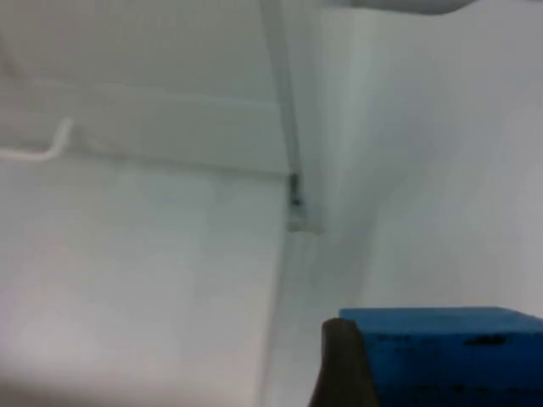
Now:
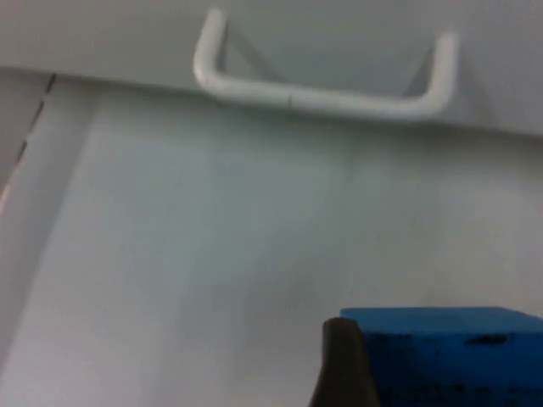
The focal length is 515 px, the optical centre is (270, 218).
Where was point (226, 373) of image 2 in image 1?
[48, 292]
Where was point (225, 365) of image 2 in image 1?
[47, 287]
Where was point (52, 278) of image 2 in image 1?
out of view
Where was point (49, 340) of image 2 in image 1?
out of view
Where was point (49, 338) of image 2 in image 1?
out of view
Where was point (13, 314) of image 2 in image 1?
out of view
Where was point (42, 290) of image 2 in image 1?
out of view
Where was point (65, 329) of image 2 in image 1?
out of view
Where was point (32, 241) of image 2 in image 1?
out of view
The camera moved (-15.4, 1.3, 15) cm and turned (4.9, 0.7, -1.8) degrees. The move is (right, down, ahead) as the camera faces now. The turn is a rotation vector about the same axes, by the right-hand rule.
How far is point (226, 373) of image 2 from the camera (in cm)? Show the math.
Same point in image 1: (48, 292)
Lens distortion: small
With the camera's turn undone = (48, 292) rotated by (-4.9, -0.7, 1.8) degrees = (34, 331)
Shift in x = 34 - 226 = -192 px
Pixels from centre = 34 - 270 = -236 px
Depth = (focal length * move right - pixels from centre * move ahead) / shift = (515 * (-15.4) - (-236) * 15) / (-192) = (-7931 - (-3540)) / (-192) = -4391 / (-192) = 22.9 cm
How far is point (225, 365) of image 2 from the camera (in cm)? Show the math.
Same point in image 1: (47, 287)
Lens distortion: small
With the camera's turn undone = (47, 287) rotated by (-4.9, -0.7, 1.8) degrees = (33, 326)
Shift in x = 33 - 225 = -192 px
Pixels from centre = 33 - 270 = -237 px
Depth = (focal length * move right - pixels from centre * move ahead) / shift = (515 * (-15.4) - (-237) * 15) / (-192) = (-7931 - (-3555)) / (-192) = -4376 / (-192) = 22.8 cm
